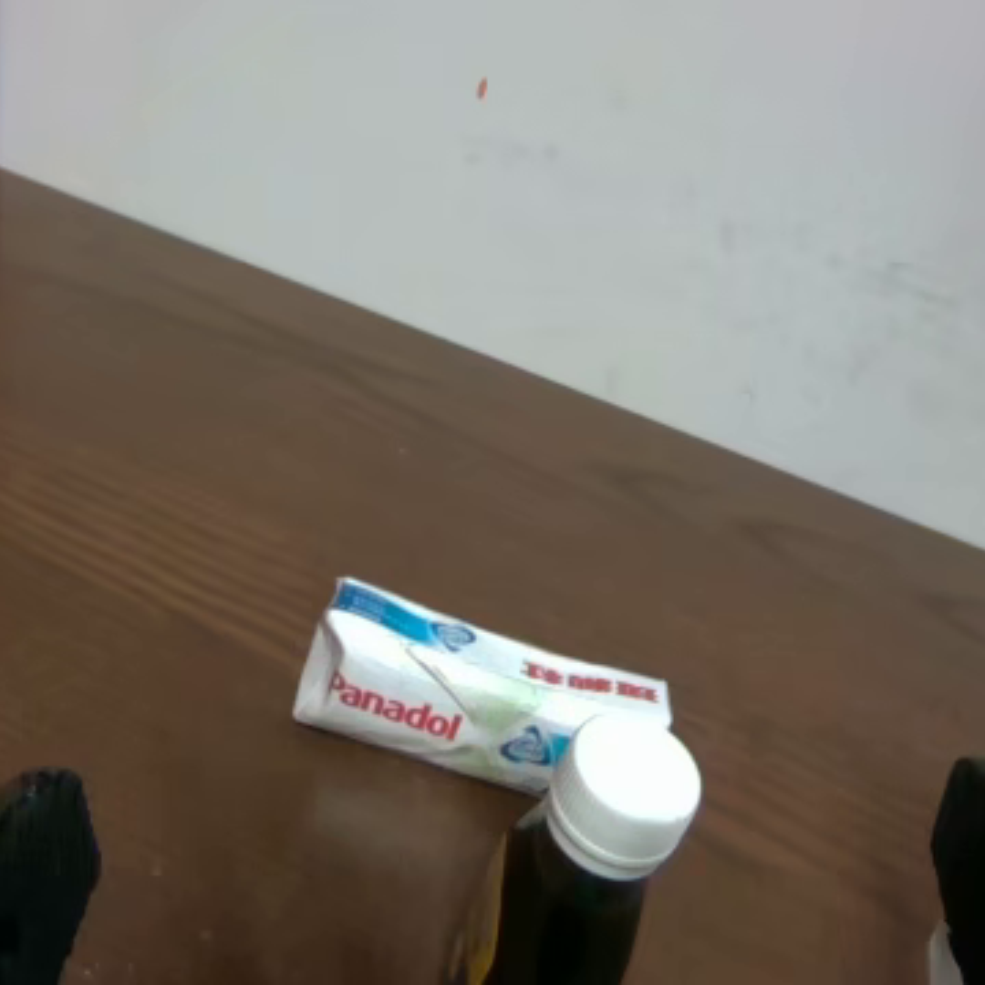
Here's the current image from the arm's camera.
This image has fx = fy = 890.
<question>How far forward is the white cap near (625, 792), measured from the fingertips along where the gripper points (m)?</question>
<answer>0.067</answer>
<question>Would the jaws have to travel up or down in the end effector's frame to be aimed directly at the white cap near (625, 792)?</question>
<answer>down</answer>
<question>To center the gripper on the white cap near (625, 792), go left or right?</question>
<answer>right</answer>
